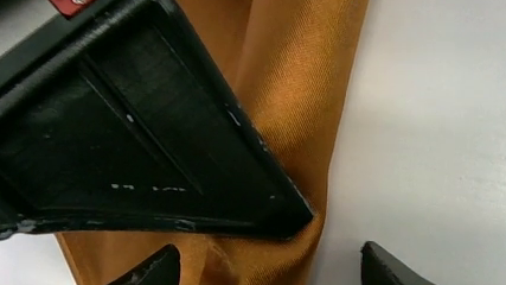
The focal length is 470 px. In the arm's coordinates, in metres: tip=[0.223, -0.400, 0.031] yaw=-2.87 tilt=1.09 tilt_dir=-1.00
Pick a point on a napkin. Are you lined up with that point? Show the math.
Napkin: at (300, 51)
Going straight down, the gripper lands at: (276, 253)
Offset right in the picture ~ 0.013 m
Offset up in the picture ~ 0.065 m
Picture right, in the arm's axes = (cos(yaw), sin(yaw)) = (cos(-2.87), sin(-2.87)) = (-0.963, -0.268)
Picture up, in the arm's axes = (-sin(yaw), cos(yaw)) = (0.268, -0.963)
Move = offset right * picture right + offset up * picture up = 0.013 * (-0.963, -0.268) + 0.065 * (0.268, -0.963) = (0.005, -0.066) m
Goal = tip + move = (0.223, -0.400) + (0.005, -0.066) = (0.228, -0.466) m
Length of the move = sqrt(0.005**2 + (-0.066)**2) = 0.066 m
Lined up (within 0.02 m)? 0.066 >= 0.02, so no
